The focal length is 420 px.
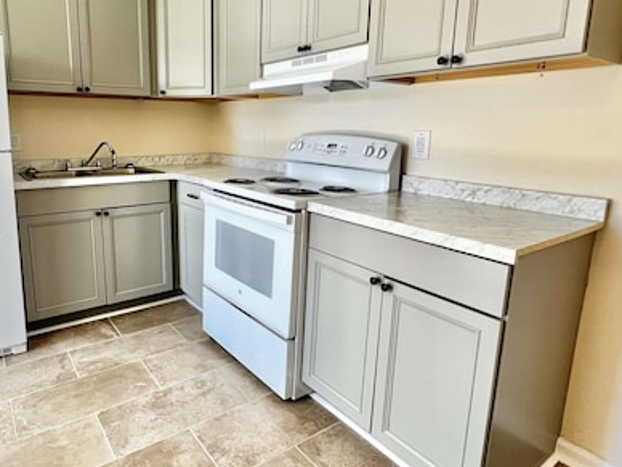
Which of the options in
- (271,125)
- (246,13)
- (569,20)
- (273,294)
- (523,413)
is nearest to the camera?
(569,20)

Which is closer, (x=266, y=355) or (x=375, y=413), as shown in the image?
(x=375, y=413)

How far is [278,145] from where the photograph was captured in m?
2.79

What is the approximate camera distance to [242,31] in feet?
7.97

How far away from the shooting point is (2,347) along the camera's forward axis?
2.02 metres

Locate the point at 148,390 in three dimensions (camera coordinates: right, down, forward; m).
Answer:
(-0.78, 0.73, 1.94)

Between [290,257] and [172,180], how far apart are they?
53.0 inches

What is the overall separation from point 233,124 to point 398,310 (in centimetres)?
219

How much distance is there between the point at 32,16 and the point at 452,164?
2.39m

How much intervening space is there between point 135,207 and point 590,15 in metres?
2.34

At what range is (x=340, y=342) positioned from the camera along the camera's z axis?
1.73 m

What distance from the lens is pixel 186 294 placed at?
2.89 meters

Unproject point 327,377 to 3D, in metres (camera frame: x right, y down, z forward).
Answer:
(0.05, 0.58, 1.82)

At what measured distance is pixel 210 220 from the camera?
2235 millimetres

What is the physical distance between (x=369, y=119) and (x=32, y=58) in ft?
6.39

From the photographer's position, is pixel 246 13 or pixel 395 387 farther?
pixel 246 13

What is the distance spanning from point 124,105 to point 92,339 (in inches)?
65.1

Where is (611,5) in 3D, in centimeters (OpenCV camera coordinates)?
(85, -67, 135)

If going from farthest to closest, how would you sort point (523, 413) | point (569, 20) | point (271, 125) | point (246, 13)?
1. point (271, 125)
2. point (246, 13)
3. point (523, 413)
4. point (569, 20)

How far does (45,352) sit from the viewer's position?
215 cm

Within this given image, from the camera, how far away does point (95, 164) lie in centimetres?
282

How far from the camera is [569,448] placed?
180 cm

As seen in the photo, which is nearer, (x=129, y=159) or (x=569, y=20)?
(x=569, y=20)
